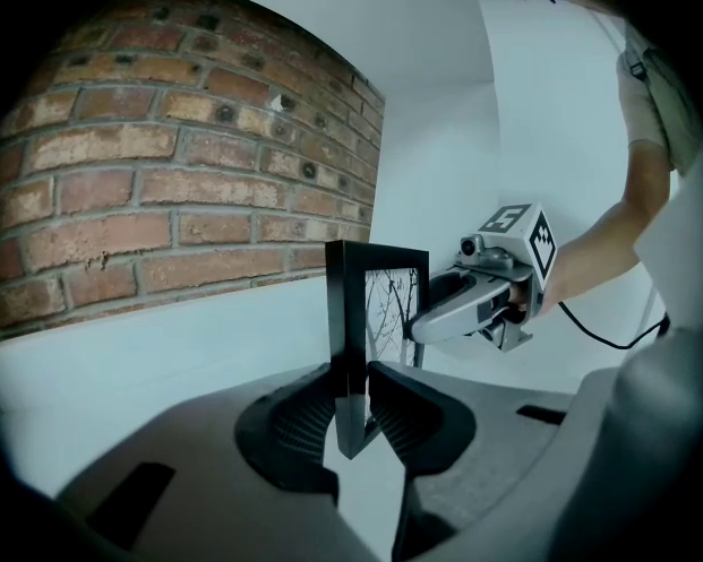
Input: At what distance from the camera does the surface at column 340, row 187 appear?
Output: ~382 mm
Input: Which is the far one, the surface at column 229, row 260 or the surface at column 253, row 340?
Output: the surface at column 229, row 260
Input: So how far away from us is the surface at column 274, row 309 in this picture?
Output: ~234 mm
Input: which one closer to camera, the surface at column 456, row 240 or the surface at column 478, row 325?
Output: the surface at column 478, row 325
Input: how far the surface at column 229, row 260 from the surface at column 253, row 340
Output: ~135 mm
